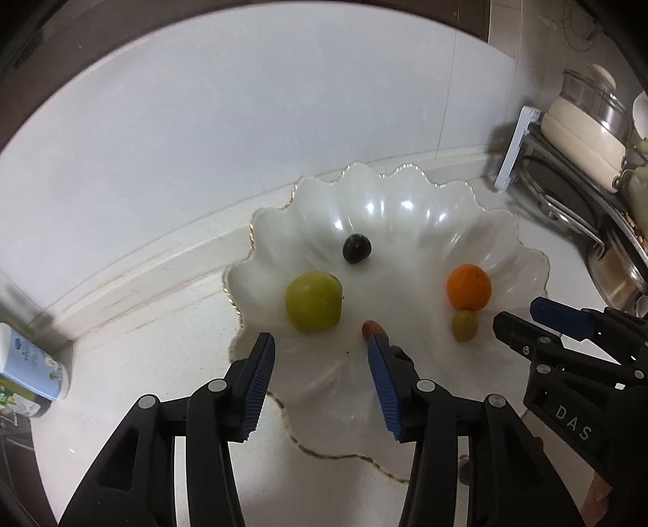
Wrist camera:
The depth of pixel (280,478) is 145 millimetres.
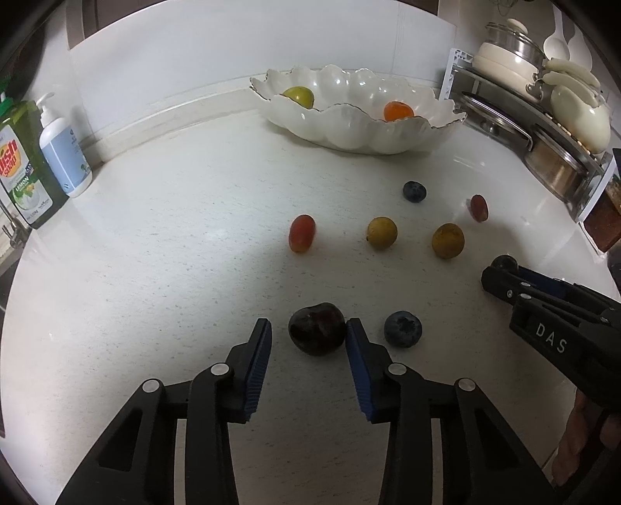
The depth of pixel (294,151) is 248 millimetres.
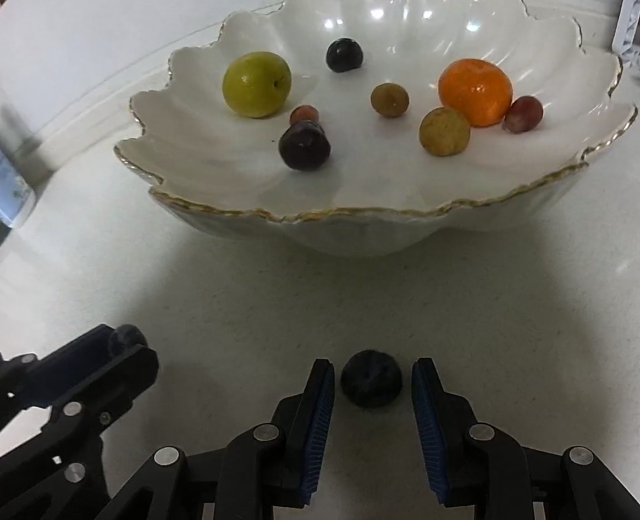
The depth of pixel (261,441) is 74 millimetres.
